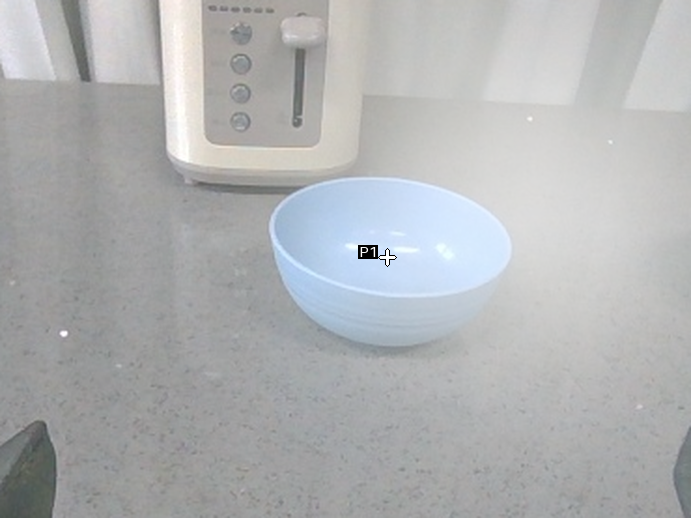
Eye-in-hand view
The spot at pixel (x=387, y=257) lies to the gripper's right.
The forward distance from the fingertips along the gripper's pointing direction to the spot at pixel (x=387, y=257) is 0.357 metres.
